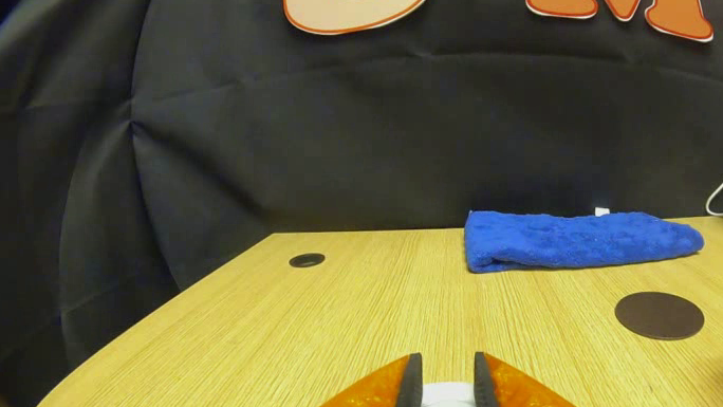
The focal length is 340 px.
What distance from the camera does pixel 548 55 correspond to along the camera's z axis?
42.3 cm

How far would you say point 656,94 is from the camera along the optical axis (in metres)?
0.380

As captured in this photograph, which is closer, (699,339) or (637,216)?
(699,339)

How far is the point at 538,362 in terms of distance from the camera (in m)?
0.211

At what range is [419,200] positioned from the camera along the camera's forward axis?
57.1cm

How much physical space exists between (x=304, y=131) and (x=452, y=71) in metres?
0.269

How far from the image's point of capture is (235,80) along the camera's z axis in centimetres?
56.0

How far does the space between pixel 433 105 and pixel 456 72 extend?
0.070 metres

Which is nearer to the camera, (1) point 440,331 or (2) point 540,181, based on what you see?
(1) point 440,331

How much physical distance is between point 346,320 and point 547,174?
41.2cm

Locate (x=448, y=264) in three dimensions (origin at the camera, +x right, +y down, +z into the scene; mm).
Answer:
(116, 94, 437)

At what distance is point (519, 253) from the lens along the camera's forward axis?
0.377 m

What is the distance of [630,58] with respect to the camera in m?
0.372

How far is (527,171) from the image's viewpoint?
1.656 ft

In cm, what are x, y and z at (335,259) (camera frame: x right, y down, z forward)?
(-4.1, 9.5, 50.9)

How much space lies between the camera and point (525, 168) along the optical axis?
504 millimetres

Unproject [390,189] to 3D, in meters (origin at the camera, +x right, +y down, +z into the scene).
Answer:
(0.049, -0.027, 0.576)

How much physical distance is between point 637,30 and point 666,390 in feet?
1.907

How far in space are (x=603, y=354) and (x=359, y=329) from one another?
0.742 ft

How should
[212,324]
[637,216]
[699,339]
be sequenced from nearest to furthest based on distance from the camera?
[699,339] < [212,324] < [637,216]

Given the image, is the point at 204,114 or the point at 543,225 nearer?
the point at 543,225

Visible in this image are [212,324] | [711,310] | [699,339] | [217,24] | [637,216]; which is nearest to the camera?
[699,339]

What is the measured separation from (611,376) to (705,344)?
0.106 meters
